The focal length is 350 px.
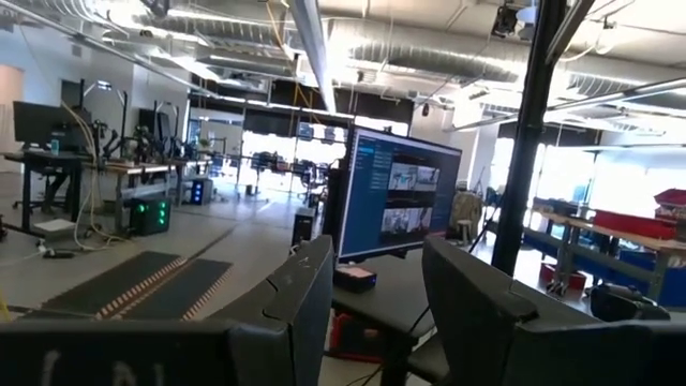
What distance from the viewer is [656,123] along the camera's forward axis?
5.40 meters

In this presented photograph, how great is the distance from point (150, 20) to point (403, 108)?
4047mm

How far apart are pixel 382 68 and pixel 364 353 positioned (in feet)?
12.35

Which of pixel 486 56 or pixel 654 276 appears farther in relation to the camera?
pixel 486 56

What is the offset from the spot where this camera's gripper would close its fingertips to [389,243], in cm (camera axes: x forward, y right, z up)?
(114.4, 14.8, -15.3)

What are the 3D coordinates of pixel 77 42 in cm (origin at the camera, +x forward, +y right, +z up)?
(466.8, -365.2, 209.4)

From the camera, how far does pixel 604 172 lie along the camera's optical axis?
5.37 meters

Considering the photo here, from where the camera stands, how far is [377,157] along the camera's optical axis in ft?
3.60

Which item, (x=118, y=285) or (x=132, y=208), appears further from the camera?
(x=132, y=208)

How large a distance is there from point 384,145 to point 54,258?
3840 mm

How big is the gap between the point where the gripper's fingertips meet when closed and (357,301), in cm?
102.6

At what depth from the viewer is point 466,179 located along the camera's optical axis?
5652 mm

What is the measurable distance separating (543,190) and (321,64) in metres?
4.05

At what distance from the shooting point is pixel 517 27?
12.235 ft

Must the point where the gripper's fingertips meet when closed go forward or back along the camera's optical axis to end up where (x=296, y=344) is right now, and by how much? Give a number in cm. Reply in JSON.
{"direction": "back", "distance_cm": 4.6}

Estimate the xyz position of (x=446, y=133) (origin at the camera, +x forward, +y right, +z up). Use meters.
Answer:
(6.162, 1.788, 1.114)

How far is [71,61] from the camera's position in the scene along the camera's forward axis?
4.66 m

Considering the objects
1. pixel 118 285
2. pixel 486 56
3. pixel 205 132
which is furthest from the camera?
pixel 205 132

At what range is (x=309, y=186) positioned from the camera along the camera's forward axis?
20.067 feet

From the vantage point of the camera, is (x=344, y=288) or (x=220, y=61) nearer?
(x=344, y=288)

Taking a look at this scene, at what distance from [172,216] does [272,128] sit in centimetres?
223.2

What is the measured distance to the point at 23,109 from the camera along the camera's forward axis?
11.180ft

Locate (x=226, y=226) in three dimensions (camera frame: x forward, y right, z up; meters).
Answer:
(5.410, -1.861, -0.478)

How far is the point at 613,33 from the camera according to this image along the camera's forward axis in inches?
156.91

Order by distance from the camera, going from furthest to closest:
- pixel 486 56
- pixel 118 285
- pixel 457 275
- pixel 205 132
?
pixel 205 132 > pixel 486 56 > pixel 118 285 > pixel 457 275

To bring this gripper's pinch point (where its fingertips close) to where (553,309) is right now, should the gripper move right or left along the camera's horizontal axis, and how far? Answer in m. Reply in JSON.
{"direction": "right", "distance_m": 0.028}

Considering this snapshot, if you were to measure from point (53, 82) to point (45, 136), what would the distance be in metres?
1.47
